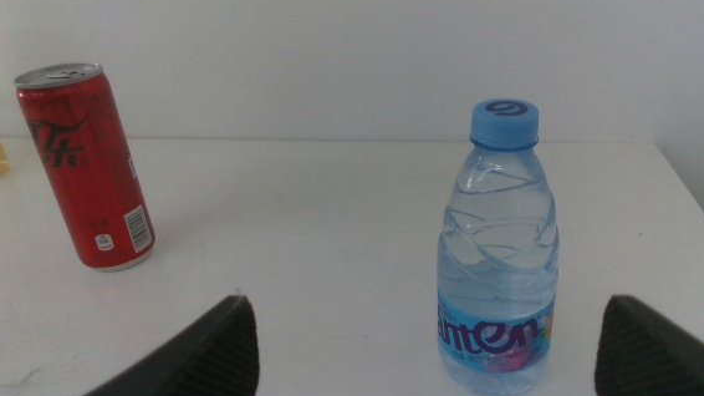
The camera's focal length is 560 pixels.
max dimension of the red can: 0.152 m
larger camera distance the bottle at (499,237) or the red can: The red can
